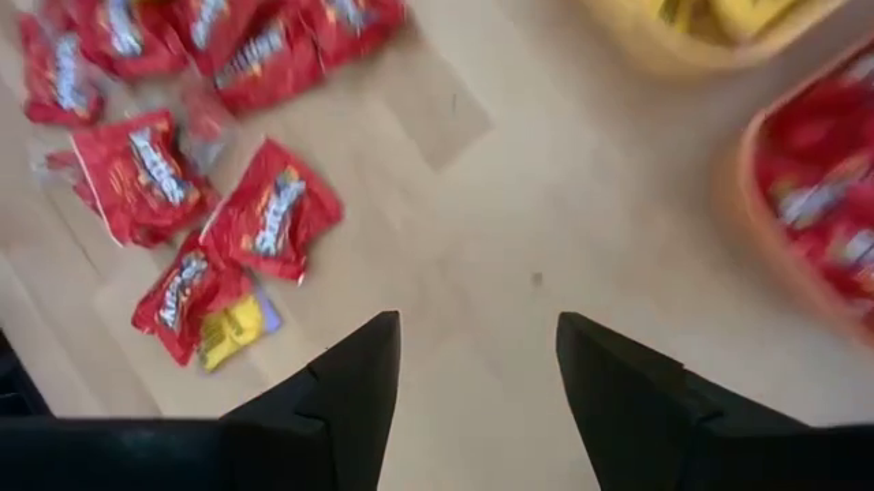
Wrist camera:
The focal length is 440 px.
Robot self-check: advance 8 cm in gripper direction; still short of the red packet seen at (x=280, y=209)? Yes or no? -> yes
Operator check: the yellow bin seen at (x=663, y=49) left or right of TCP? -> Right, that's it.
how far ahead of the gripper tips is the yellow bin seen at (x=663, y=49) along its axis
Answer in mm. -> Close to 122 mm.
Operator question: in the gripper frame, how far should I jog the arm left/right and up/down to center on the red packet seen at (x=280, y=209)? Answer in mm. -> It's 113 mm left and 21 mm down.
